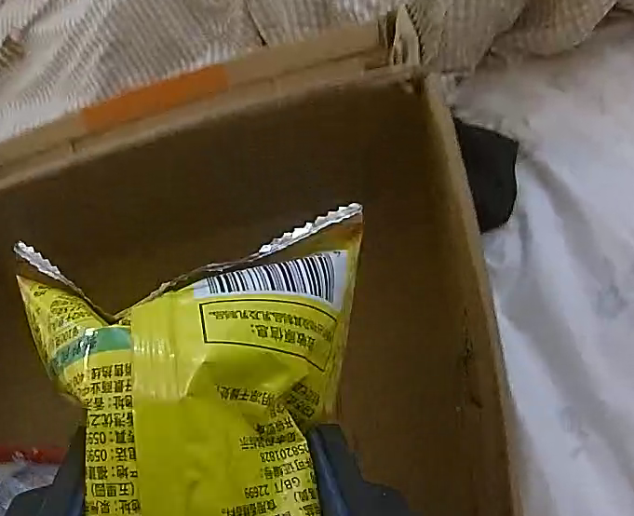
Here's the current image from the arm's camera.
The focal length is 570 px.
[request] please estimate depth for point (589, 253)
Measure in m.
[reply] 0.27 m
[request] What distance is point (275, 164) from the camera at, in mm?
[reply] 206 mm
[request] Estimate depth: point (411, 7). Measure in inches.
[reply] 9 in
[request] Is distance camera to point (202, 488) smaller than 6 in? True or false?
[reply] true
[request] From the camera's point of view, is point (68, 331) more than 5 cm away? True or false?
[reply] true
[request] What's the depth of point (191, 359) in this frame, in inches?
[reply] 4 in
